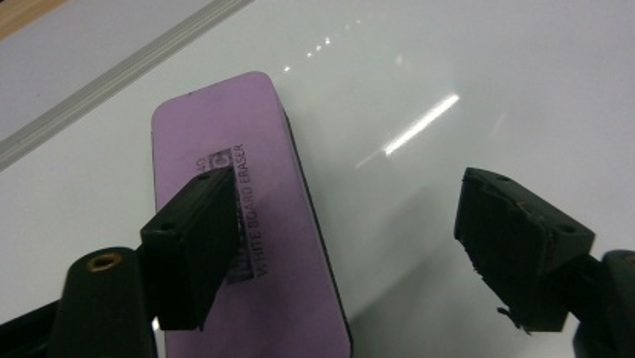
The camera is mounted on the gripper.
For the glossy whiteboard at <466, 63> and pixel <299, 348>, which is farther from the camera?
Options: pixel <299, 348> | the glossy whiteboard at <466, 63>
the glossy whiteboard at <466, 63>
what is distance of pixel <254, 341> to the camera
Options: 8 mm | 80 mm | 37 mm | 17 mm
80 mm
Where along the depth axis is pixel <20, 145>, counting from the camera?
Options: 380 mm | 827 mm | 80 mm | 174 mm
174 mm
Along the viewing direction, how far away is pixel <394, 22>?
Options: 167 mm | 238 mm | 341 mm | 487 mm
167 mm
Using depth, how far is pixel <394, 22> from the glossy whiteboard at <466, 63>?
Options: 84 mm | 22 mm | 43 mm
43 mm
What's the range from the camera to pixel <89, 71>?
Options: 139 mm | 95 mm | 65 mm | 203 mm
203 mm
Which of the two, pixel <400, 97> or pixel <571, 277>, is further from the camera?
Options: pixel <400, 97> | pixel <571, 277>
pixel <400, 97>
